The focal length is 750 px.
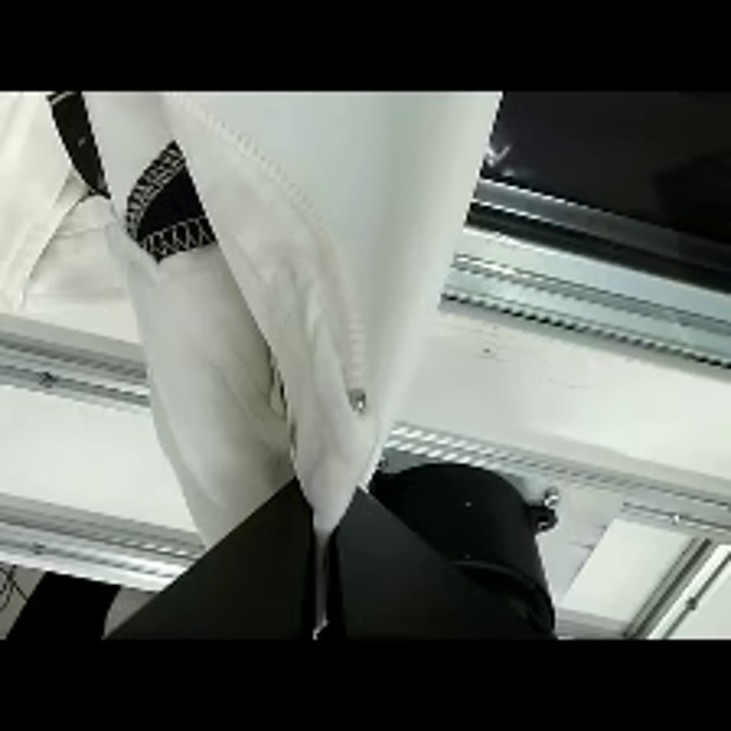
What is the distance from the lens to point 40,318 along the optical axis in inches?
15.71

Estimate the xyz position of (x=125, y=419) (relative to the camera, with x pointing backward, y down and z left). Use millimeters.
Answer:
(-434, 8, 111)

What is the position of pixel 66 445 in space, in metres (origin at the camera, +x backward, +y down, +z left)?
(-0.448, 0.024, 0.150)

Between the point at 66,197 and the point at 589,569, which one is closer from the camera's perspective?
the point at 66,197

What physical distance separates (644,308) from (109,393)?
28.8cm

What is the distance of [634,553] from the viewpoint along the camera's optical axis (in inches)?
18.83

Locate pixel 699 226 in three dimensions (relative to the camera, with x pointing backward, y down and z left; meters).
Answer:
(-0.353, -0.084, -0.180)

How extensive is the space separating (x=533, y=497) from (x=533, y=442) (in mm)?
40

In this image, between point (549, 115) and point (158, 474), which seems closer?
point (549, 115)

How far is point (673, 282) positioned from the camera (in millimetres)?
366

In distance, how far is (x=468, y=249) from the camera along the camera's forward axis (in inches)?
14.25

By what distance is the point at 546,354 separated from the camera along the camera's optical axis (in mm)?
393

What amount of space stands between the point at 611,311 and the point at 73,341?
0.282m

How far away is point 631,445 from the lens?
0.424 m

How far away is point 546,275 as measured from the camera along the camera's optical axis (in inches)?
14.49

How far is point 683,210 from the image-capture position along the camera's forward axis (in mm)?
349

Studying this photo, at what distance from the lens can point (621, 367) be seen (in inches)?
15.55

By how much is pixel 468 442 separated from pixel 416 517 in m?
0.056

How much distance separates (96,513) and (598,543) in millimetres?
317

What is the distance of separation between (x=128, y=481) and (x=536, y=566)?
0.802ft
